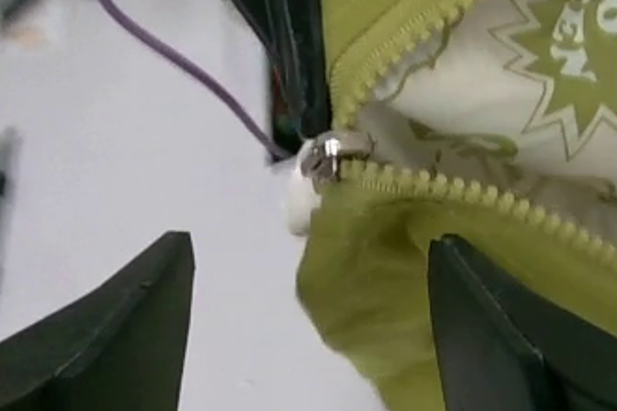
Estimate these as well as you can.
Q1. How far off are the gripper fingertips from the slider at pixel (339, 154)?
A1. From the end effector fingertips to the slider at pixel (339, 154) it is 2.0 centimetres.

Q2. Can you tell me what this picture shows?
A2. A close-up of an open yellow-green zippered fabric item with a metal zip slider, beside a purple cord and a dark object on a whitish surface, with two dark gripper fingers in the foreground.

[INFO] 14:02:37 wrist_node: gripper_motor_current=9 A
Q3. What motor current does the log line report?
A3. The log line reports a gripper motor current of 9 A.

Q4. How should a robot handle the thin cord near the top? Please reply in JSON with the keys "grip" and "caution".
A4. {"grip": "pinch it lightly along its free length", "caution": "avoid tugging it or bending it sharply"}

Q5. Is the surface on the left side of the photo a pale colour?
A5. Yes, it is a whitish, pale surface.

